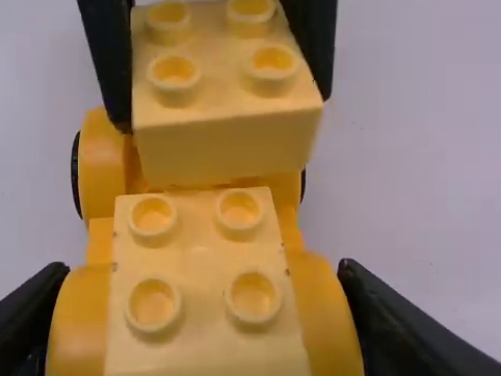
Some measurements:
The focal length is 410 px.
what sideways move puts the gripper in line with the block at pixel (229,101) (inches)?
right: 0.2 in
